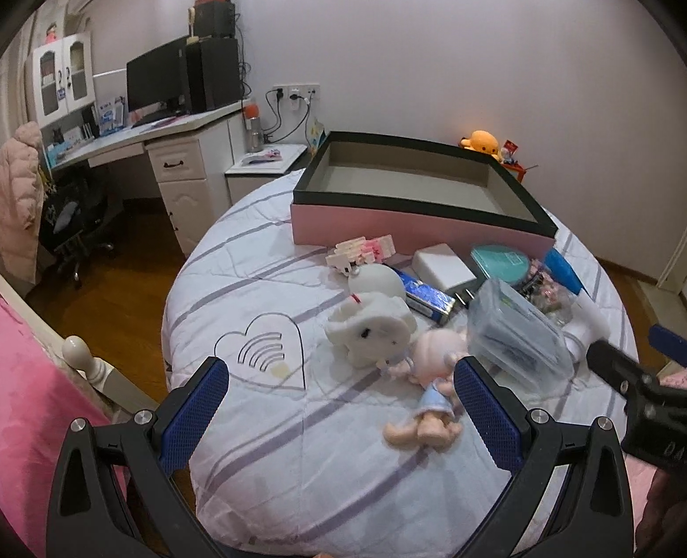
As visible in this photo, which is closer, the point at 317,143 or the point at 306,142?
the point at 317,143

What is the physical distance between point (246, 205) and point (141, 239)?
167.9cm

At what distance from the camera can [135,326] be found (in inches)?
38.98

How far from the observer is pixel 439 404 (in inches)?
5.16

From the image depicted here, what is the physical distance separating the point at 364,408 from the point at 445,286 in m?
0.12

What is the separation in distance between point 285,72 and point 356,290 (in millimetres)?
1414

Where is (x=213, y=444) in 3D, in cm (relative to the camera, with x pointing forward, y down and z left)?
(13.3, 10.4, 8.1)

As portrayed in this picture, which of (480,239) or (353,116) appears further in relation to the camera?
(353,116)

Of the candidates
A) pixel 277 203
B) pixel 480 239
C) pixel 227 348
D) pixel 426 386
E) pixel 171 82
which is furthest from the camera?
pixel 171 82

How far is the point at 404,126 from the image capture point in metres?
1.21

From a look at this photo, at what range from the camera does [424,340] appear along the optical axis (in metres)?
0.16

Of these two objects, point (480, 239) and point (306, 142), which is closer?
point (480, 239)

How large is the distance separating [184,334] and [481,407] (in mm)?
204

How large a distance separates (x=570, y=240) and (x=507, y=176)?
0.15 metres

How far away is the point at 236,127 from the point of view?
1.11 m

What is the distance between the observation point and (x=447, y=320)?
20.8cm

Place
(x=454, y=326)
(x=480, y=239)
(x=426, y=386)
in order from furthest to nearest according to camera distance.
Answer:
(x=480, y=239) > (x=454, y=326) > (x=426, y=386)

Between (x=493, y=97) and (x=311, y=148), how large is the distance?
3.278ft

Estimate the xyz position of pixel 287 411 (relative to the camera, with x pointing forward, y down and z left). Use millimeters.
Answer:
(151, 82, 34)

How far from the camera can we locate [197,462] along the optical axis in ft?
0.42

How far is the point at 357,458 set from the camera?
13.2cm

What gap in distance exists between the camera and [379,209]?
23.7 cm

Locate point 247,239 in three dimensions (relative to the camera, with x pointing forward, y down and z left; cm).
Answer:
(27.1, -4.1, 10.0)
